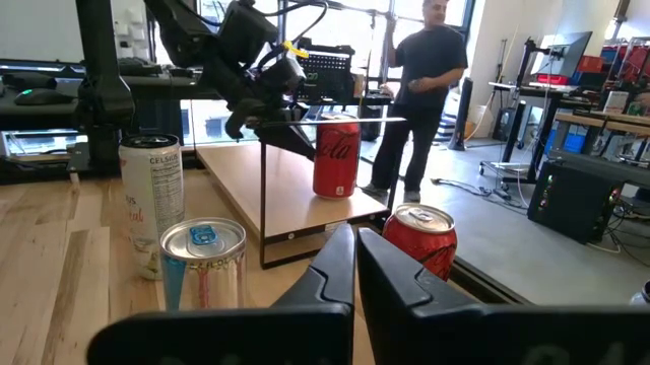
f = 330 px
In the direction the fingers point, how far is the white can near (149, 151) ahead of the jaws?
about 20.7 cm
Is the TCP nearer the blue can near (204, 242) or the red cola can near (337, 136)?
the blue can
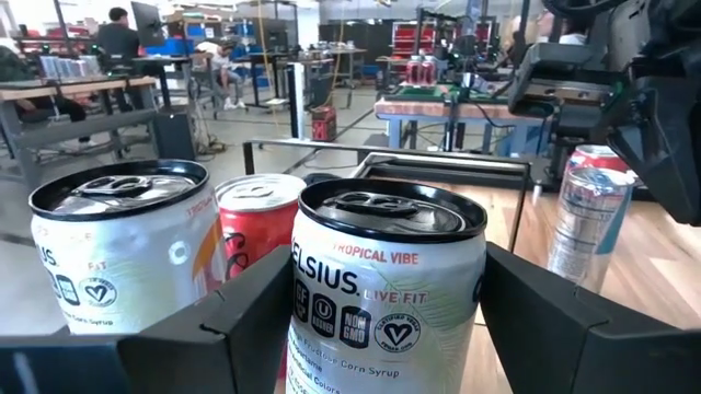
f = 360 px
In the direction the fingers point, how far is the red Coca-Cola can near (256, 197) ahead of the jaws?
about 8.9 cm
